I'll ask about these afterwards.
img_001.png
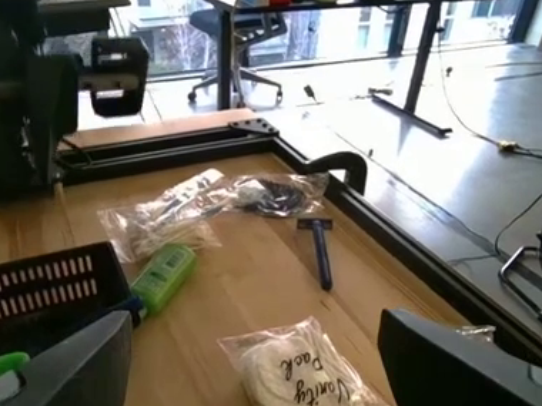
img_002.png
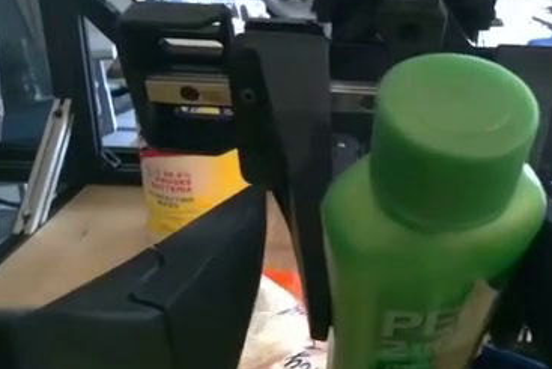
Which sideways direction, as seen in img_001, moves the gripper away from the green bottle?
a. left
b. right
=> b
